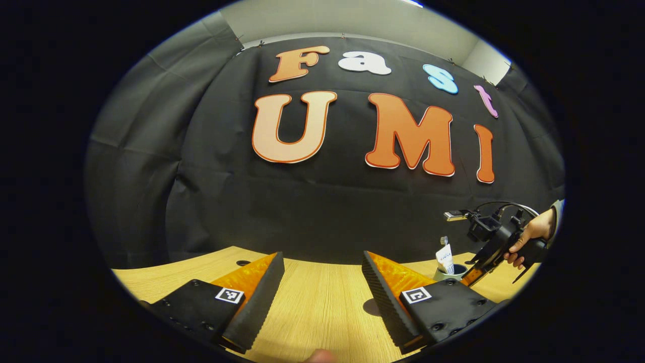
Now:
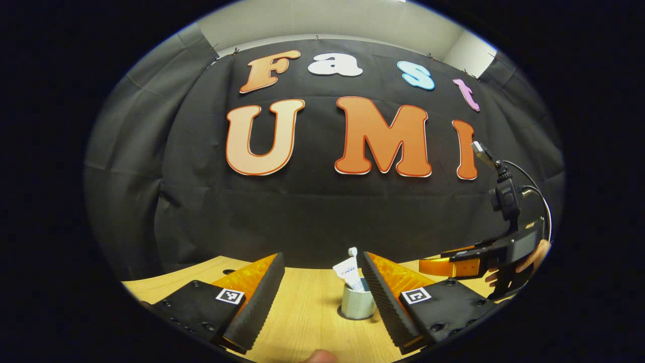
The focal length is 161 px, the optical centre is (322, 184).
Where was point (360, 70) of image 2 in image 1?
[388, 70]
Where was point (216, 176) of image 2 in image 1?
[239, 162]
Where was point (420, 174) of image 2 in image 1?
[444, 173]
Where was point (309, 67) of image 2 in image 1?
[339, 63]
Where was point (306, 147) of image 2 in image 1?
[337, 138]
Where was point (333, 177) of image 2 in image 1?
[362, 170]
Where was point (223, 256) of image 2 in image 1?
[237, 247]
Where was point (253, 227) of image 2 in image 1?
[275, 217]
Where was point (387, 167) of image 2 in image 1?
[415, 164]
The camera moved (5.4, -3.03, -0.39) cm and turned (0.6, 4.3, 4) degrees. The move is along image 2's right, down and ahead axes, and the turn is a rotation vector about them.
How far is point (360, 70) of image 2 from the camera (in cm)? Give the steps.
Match in image 1: (388, 70)
Lens distortion: too large to triangulate
Depth by eye ≈ 54.8 cm
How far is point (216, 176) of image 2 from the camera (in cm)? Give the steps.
Match in image 1: (239, 162)
Lens distortion: too large to triangulate
Depth by eye ≈ 54.0 cm
